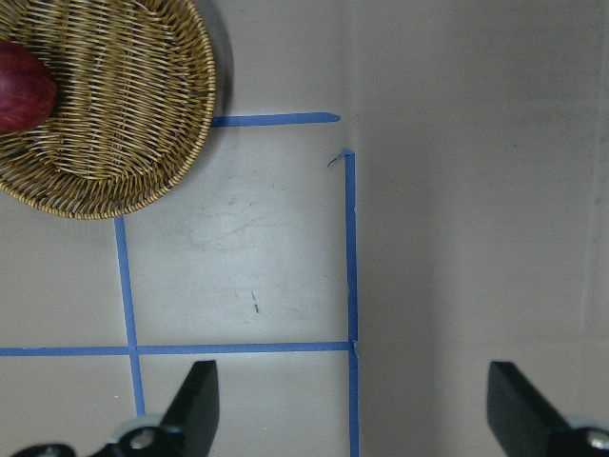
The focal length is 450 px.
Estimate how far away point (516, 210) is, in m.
0.436
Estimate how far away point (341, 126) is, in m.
0.426
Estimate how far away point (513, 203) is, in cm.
43.5
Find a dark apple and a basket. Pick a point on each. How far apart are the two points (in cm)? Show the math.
Dark apple: at (21, 87), depth ≈ 36.8 cm
Basket: at (123, 115), depth ≈ 42.6 cm
Offset in the image plane ≈ 6.1 cm
Depth offset = 42.6 − 36.8 = 5.8 cm
Distance = √(offset in the image plane² + depth offset²) = √(6.1² + 5.8²) = 8.4 cm
